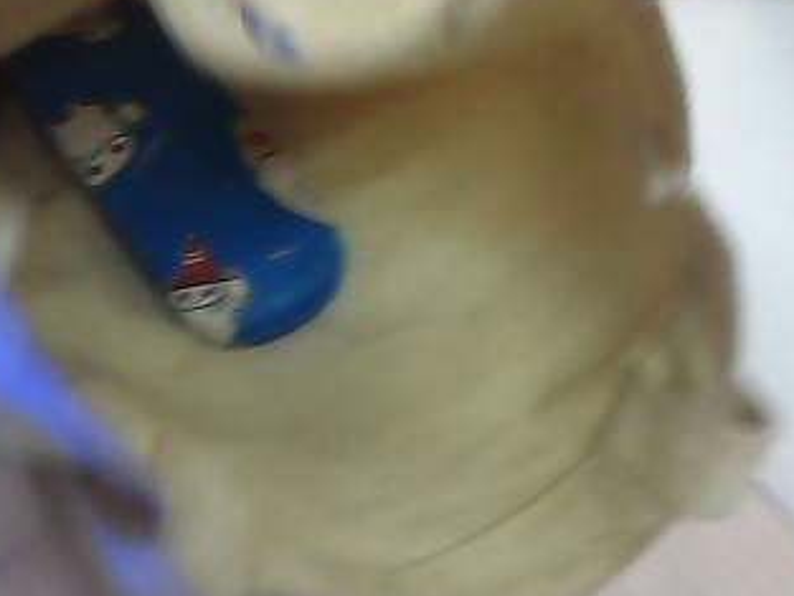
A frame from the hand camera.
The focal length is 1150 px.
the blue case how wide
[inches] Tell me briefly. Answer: The estimated width of the blue case is 2.1 inches.
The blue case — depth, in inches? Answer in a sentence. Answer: The photo places the blue case at a depth of 13.6 inches.
